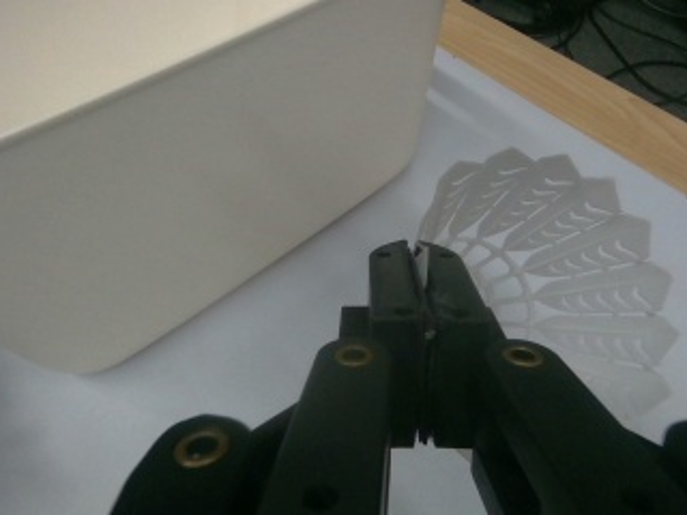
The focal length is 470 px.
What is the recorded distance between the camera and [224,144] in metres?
0.173

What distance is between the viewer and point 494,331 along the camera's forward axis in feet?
0.254

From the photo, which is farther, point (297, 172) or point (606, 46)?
point (606, 46)

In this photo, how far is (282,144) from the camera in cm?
19.4

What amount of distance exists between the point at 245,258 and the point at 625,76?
149.4 cm

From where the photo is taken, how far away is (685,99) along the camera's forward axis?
1.260 meters

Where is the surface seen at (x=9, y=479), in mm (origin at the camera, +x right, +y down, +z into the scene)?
(-149, 99, 214)

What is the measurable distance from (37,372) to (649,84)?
1587 millimetres

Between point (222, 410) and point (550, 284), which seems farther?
point (222, 410)

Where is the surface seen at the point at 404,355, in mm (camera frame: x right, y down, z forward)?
(11, 17, 80)

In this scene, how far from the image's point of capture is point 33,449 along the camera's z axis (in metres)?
0.220

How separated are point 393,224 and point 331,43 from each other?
13.2 centimetres

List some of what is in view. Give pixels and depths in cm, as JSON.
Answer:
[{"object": "white plastic shuttlecock", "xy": [565, 258], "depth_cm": 14.9}, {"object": "wooden edge strip", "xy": [638, 129], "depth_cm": 35.5}]

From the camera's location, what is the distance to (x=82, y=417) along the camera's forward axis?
0.228m

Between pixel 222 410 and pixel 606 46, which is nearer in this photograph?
pixel 222 410

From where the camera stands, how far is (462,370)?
0.253ft

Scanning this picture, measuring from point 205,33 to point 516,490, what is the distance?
351 mm

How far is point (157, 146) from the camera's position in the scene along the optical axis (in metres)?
0.154
